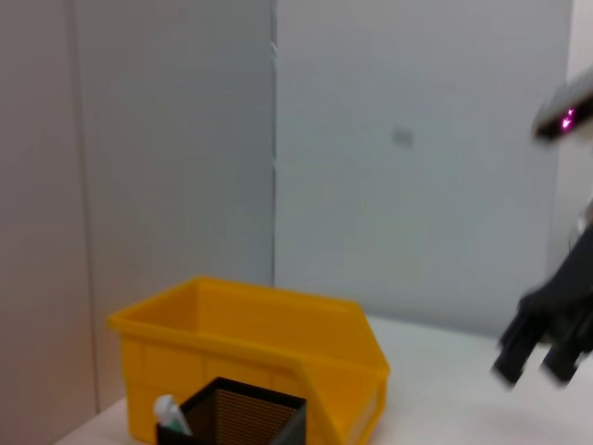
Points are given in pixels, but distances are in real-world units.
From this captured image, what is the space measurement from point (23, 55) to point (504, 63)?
584 mm

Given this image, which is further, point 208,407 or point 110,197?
point 110,197

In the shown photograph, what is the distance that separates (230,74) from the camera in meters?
0.737

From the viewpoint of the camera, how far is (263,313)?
0.572m

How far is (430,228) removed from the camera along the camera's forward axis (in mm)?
826

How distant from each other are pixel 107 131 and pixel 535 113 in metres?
0.543

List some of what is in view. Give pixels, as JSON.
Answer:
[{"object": "bin", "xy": [251, 338]}]

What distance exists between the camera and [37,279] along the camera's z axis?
0.475 meters

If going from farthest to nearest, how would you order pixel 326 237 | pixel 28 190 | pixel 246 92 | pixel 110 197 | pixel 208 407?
pixel 326 237, pixel 246 92, pixel 110 197, pixel 28 190, pixel 208 407

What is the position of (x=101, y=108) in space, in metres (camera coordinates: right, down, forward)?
(-0.174, -0.107, 0.525)

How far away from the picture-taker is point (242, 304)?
1.905 feet

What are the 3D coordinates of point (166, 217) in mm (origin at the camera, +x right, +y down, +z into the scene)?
(-139, -8, 635)

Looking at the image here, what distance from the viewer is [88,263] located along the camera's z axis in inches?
20.83

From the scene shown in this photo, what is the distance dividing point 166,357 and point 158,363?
0.45 inches

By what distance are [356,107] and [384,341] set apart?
1.107 feet

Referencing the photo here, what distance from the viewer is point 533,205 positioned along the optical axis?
77.6 centimetres

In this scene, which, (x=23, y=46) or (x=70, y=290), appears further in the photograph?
(x=70, y=290)

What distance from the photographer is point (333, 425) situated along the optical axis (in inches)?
16.30
